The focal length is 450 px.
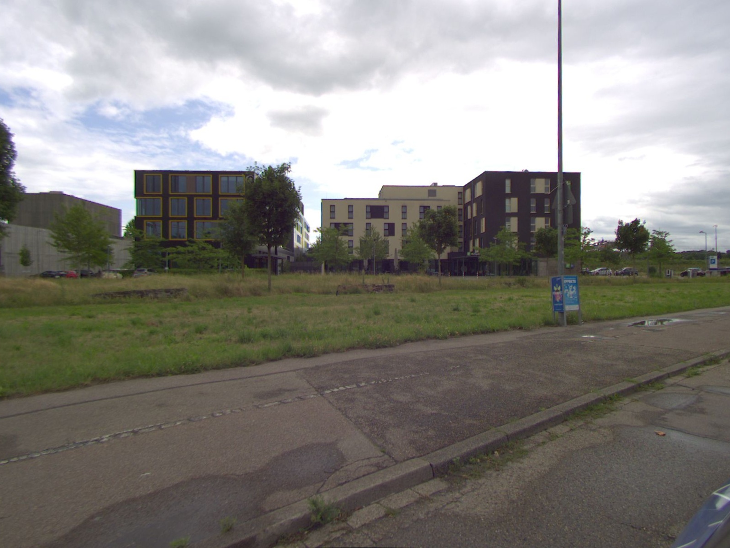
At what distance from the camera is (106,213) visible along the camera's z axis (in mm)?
48778

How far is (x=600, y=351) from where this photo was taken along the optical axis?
7889 millimetres

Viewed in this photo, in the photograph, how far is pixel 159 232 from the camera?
68.4 meters

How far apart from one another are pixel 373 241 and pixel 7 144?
51562mm

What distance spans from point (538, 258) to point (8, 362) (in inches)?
2538

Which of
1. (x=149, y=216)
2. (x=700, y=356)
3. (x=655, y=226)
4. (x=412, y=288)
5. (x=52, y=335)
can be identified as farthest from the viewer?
(x=149, y=216)

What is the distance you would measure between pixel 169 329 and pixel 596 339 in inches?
342

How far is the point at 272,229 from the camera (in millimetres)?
23463

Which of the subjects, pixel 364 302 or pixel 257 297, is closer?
pixel 364 302

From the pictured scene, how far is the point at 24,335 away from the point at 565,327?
11.9m

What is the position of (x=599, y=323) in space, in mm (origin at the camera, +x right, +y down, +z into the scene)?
(6194, 1238, 11991)

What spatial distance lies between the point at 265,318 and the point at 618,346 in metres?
8.18

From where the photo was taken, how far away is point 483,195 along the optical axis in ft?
239

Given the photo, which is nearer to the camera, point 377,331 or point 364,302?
point 377,331

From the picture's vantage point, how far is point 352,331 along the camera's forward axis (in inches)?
363

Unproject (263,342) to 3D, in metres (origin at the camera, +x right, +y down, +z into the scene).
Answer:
(-1.87, 1.22, 8.35)

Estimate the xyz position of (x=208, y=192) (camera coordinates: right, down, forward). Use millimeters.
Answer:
(-23975, -12038, 68983)

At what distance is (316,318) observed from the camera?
41.1 feet

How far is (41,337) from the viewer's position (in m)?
9.01

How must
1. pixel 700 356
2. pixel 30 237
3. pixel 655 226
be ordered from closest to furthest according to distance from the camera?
pixel 700 356 < pixel 655 226 < pixel 30 237

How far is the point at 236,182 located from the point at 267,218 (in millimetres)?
2181

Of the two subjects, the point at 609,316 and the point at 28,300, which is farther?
the point at 28,300

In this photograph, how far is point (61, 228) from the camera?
33.9 metres
